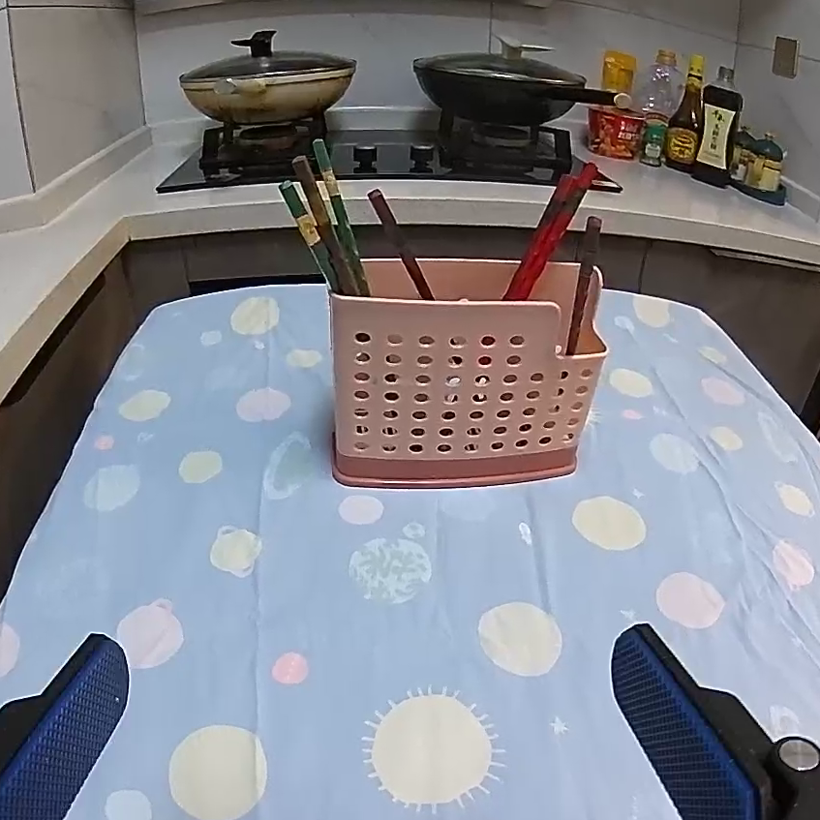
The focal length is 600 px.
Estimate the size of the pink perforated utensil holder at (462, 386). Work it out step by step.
True size ≈ 15.9 cm
Edges: (468, 259), (468, 486)
Size in the image = 486 - 259 = 227 px
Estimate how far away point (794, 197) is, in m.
0.95
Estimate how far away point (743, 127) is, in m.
1.01
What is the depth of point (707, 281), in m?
0.86
